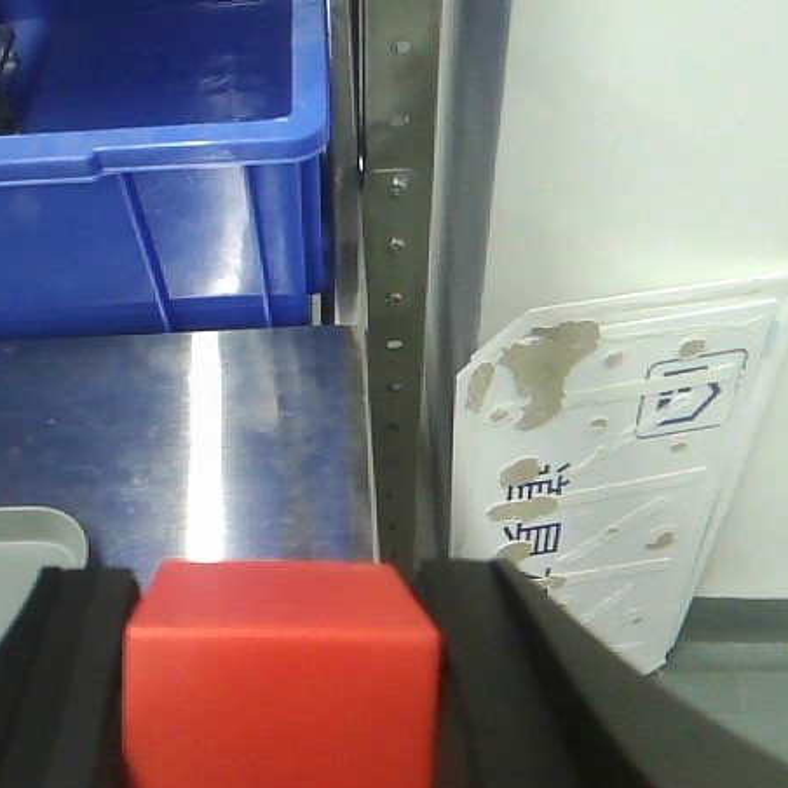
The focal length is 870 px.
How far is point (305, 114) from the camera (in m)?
0.454
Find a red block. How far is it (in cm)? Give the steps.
Pixel: (279, 687)
Edge pixels: (124, 699), (436, 699)
Size in pixels = 436 - 124 = 312 px
Physical size: about 3.2 cm
Distance = focal length * physical size / size in pixels = 870 * 3.2 / 312 = 8.9 cm
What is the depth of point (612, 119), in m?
0.682
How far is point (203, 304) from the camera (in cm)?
54.6
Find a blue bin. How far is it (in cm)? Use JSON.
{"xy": [152, 201], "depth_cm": 48.1}
